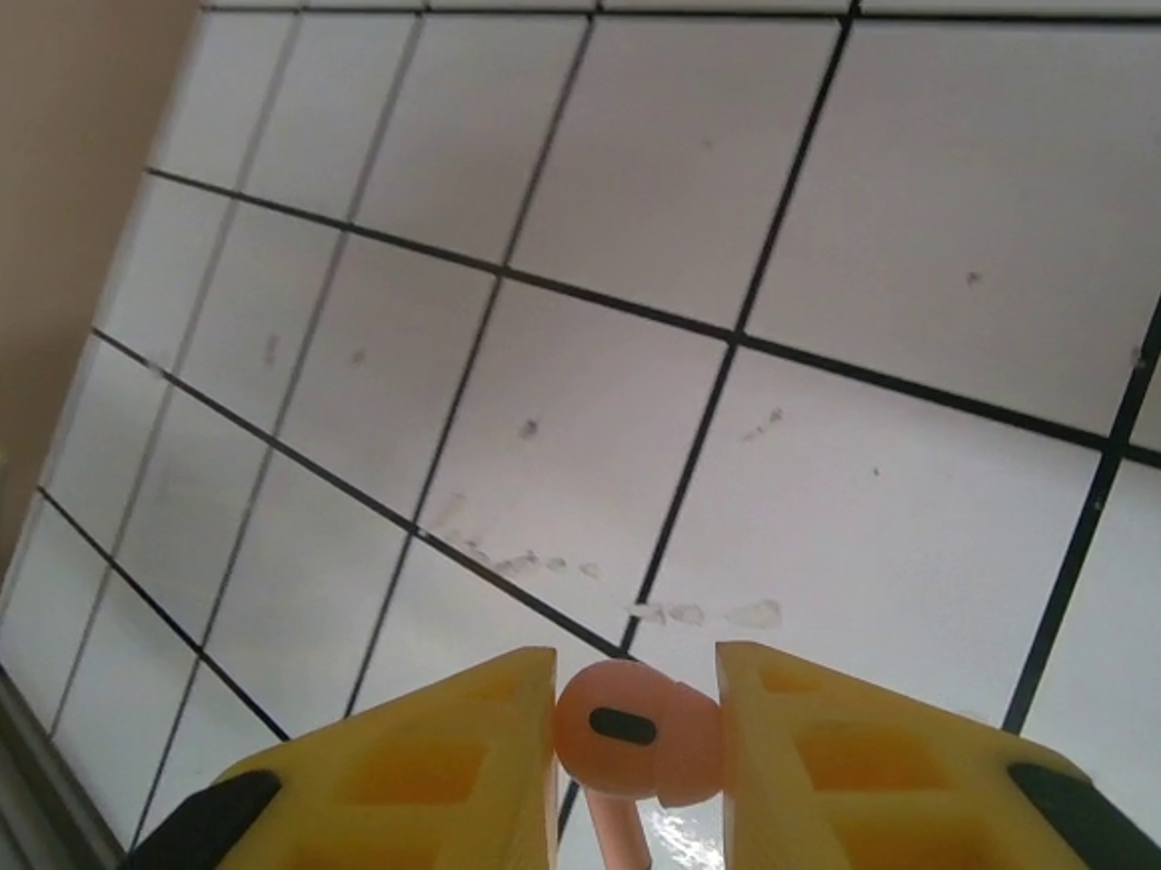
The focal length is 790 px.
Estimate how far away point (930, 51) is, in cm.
21.5
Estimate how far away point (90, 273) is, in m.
0.483
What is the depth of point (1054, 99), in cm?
19.5
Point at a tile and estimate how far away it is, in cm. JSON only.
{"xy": [972, 251], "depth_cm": 20.0}
